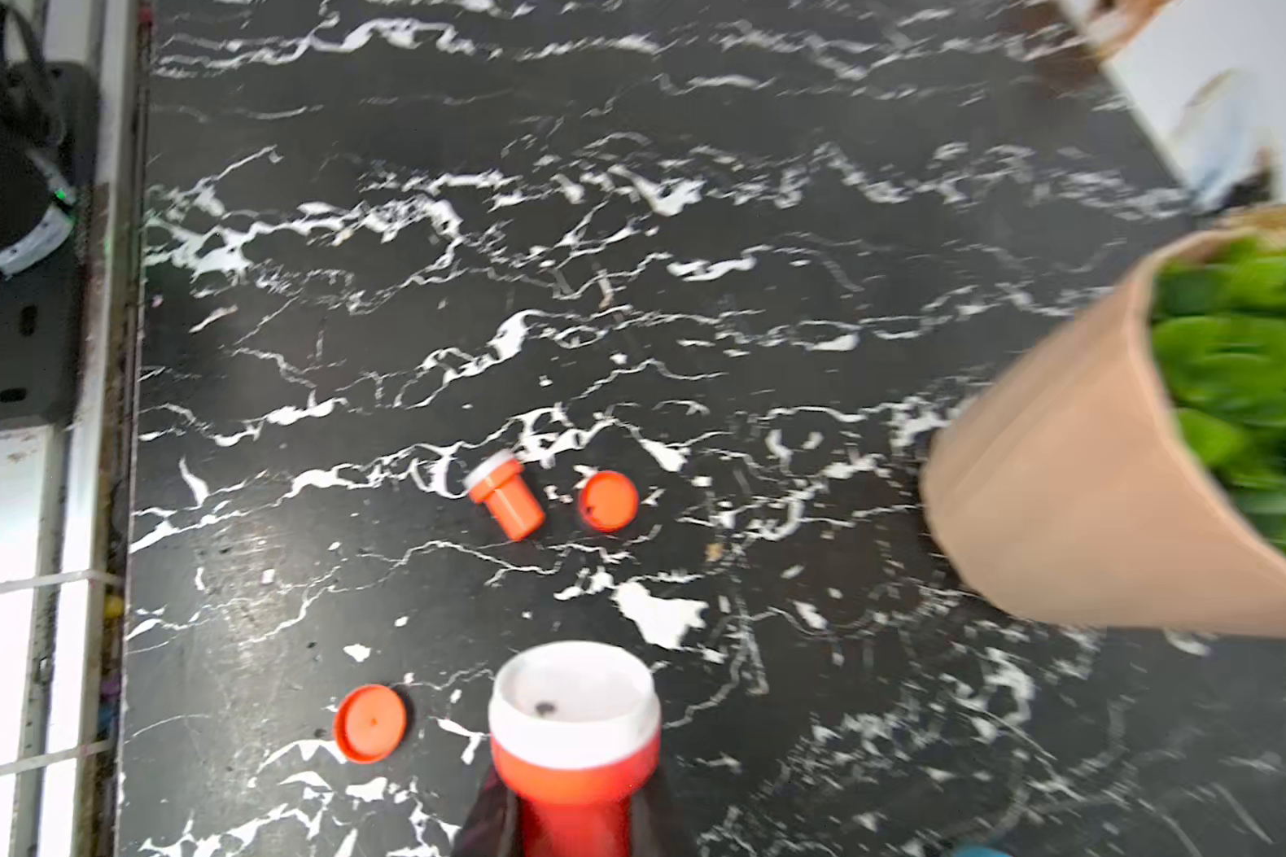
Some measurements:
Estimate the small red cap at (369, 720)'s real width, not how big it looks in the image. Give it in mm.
Measured across, the small red cap at (369, 720) comes to 28 millimetres.
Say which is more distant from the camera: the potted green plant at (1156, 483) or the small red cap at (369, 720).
Given the potted green plant at (1156, 483) and the small red cap at (369, 720), the farther one from the lens is the small red cap.
